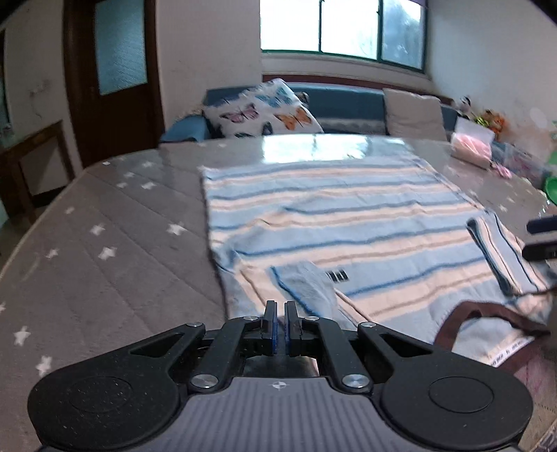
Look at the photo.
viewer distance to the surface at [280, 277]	0.22 metres
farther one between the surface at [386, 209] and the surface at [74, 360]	the surface at [386, 209]
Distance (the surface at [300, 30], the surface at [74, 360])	2.96 metres
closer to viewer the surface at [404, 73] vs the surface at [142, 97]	the surface at [142, 97]
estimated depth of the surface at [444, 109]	1.85 metres
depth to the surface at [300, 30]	2.00 metres
